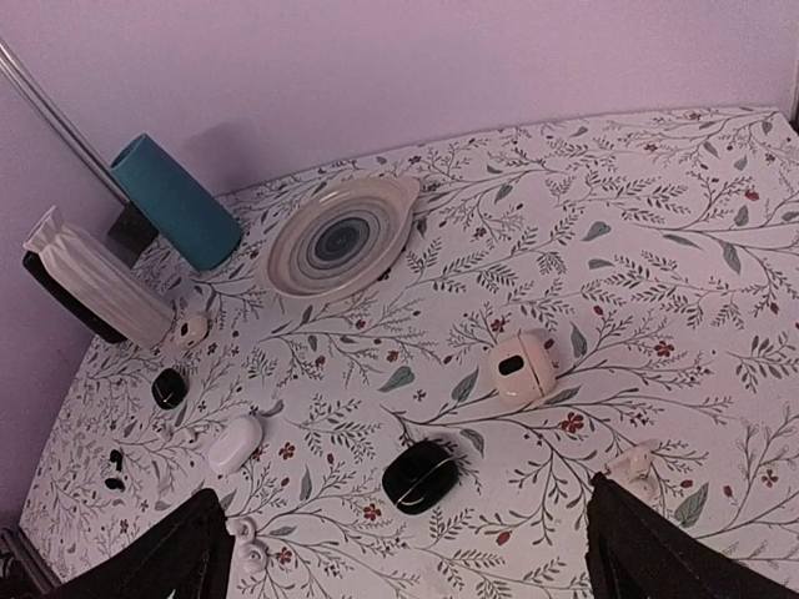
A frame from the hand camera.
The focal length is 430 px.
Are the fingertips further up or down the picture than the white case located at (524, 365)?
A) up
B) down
B)
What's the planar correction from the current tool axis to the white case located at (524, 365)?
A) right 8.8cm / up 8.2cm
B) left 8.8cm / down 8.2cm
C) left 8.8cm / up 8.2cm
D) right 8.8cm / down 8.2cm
D)
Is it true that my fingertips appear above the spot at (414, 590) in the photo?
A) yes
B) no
A)
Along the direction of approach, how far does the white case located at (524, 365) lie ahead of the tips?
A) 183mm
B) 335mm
A)
